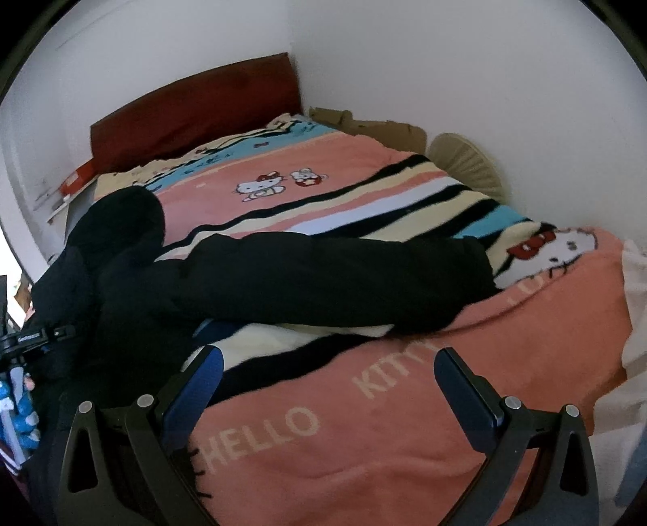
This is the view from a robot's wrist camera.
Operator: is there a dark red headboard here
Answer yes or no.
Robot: yes
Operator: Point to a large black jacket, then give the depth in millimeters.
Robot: (324, 275), 260 millimeters
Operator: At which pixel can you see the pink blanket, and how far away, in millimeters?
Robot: (404, 425), 165 millimeters
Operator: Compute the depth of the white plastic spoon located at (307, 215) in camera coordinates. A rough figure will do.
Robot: not visible
